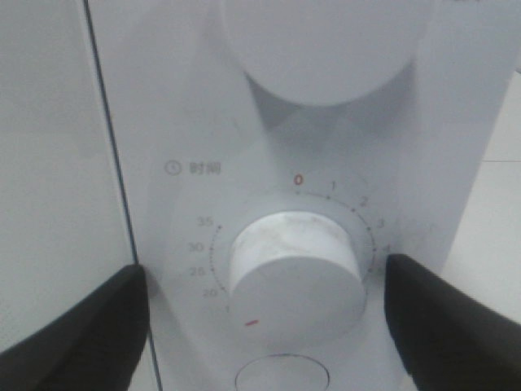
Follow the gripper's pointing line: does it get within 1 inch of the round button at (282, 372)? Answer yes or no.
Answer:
No
